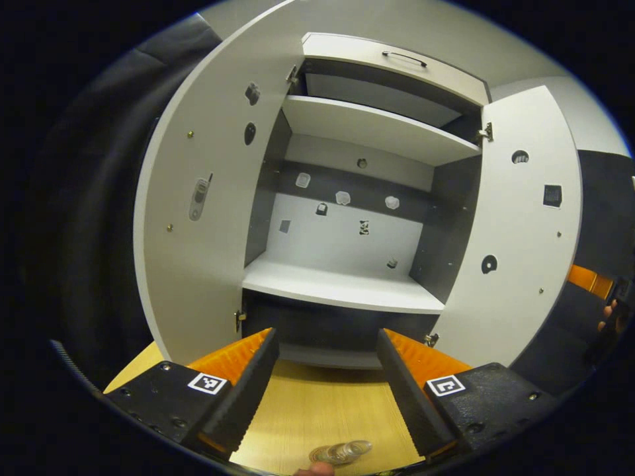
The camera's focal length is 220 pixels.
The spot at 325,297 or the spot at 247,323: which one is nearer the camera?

The spot at 325,297.

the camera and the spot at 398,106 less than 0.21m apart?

No.

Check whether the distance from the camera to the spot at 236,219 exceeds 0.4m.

No.

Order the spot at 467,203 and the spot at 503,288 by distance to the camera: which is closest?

The spot at 503,288.

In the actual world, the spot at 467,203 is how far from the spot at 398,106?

0.424m.

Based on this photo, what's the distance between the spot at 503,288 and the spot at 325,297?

0.337m.

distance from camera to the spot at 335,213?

0.649m.

